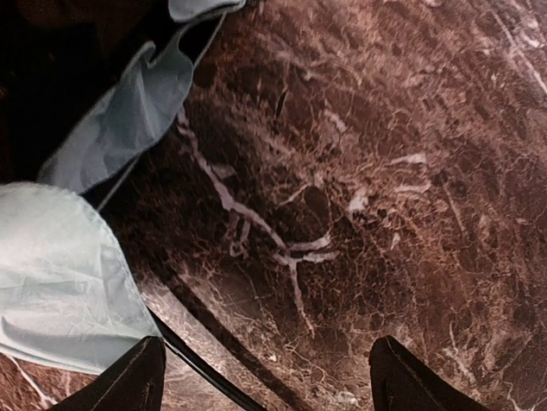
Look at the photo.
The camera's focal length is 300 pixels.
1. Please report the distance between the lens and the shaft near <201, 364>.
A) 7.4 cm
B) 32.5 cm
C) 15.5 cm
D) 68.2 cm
C) 15.5 cm
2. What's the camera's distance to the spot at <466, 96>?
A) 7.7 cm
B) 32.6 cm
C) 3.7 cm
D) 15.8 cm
D) 15.8 cm
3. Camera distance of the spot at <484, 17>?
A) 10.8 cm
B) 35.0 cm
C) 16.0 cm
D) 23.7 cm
C) 16.0 cm
